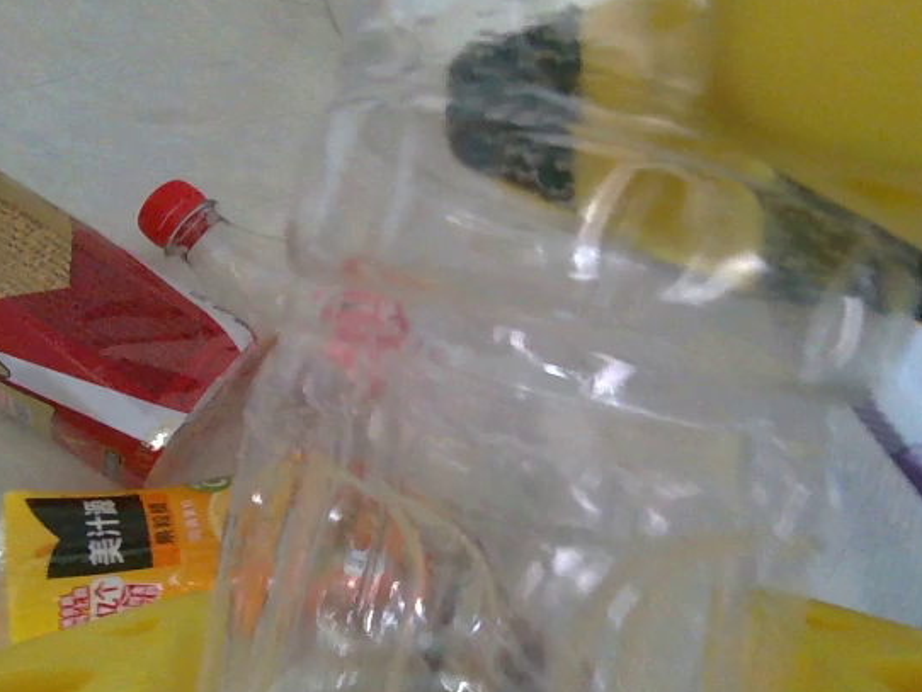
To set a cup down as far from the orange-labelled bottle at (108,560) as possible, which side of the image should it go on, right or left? right
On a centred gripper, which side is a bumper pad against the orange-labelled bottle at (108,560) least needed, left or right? right
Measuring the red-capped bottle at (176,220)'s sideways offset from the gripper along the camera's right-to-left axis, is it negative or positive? positive
